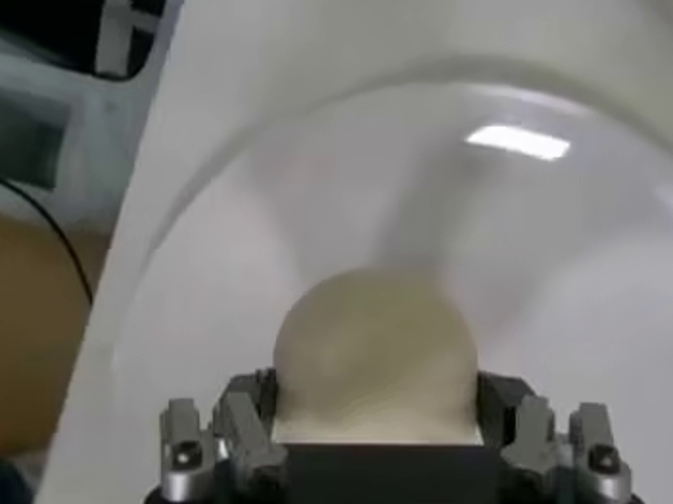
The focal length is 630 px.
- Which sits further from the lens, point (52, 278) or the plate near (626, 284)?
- Point (52, 278) is further away.
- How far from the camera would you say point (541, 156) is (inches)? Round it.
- Roughly 12 in.
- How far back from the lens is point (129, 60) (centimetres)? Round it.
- The camera is 85 cm from point (129, 60).
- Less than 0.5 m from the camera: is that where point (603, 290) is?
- yes
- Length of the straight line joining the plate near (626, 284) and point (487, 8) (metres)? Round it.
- Around 0.15 m.
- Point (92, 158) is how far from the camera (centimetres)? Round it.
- 87 cm from the camera.
